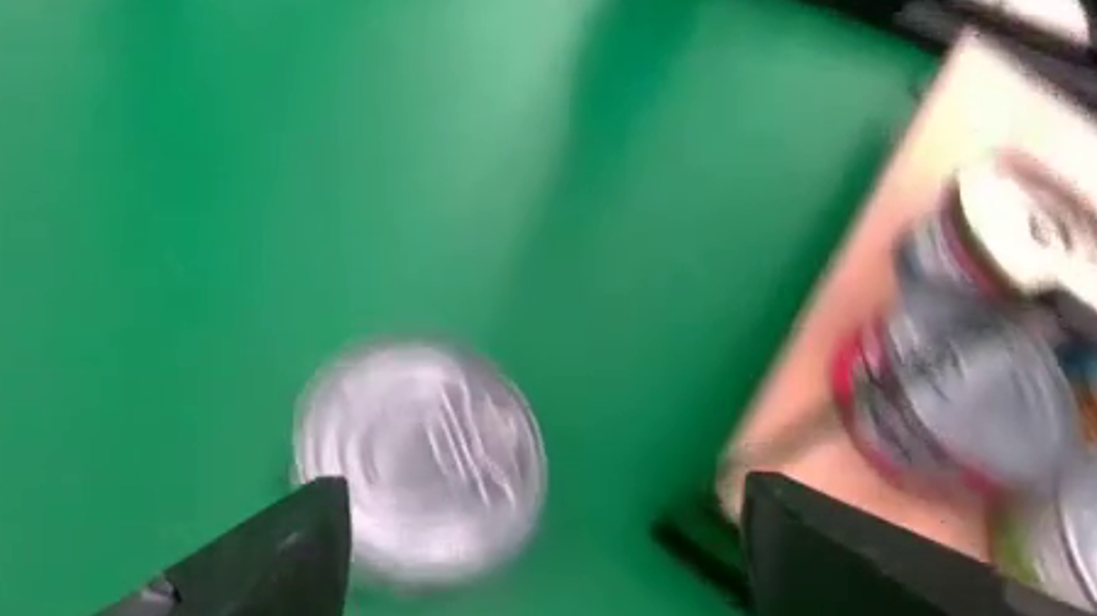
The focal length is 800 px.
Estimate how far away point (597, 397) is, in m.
0.338
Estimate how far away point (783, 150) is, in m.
0.455
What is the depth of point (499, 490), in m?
0.268
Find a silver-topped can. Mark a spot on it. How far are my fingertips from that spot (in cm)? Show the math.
Where the fingertips would meet: at (545, 509), depth ≈ 10.9 cm
Silver-topped can: at (414, 414), depth ≈ 27.2 cm
Ahead = object depth − fingertip depth = 27.2 − 10.9 = 16.3 cm
Right of the fingertips ≈ -2.9 cm
Down from the fingertips ≈ -0.5 cm
Distance = √(ahead² + right² + down²) = √(16.3² + (-2.9)² + (-0.5)²) = 16.6 cm
